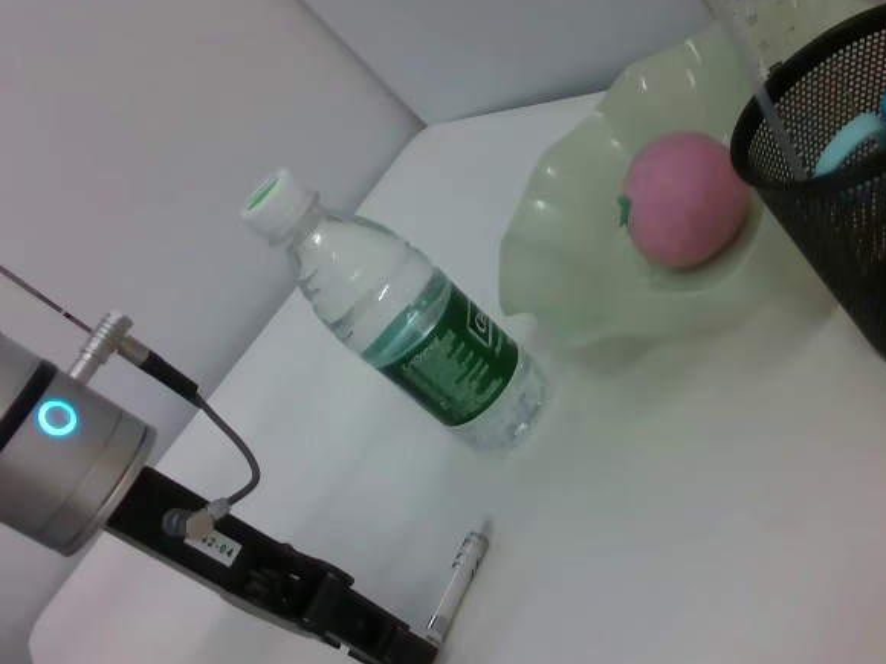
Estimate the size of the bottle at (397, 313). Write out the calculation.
Real size ≈ 17.9 cm
Opposite edges: (263, 182), (522, 434)
Apparent size = √((522 − 263)² + (434 − 182)²) = 361 px
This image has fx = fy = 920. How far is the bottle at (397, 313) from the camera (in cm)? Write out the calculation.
Distance = focal length × real size / apparent size = 920 × 17.9 / 361 = 45.6 cm
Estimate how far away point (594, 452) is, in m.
0.43
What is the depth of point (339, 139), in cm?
89.7
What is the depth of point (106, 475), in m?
0.33
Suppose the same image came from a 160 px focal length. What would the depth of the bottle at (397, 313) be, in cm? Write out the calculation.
Distance = focal length × real size / apparent size = 160 × 17.9 / 361 = 7.9 cm
